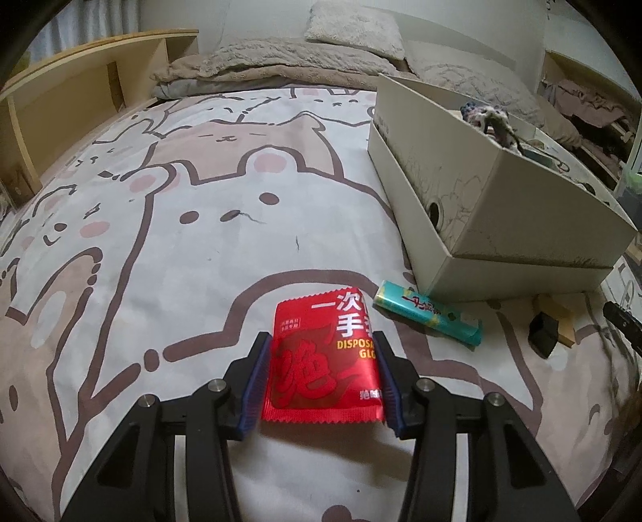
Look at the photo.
Ranking the point at (368,327) and the point at (376,198) by distance from the camera, which comes out farther?
The point at (376,198).
Ranking the point at (330,356) and the point at (208,316) by distance from the camera, which comes out farther?
The point at (208,316).
Ranking the point at (370,394) and the point at (174,136) by distance from the camera, which comes out farther?
The point at (174,136).
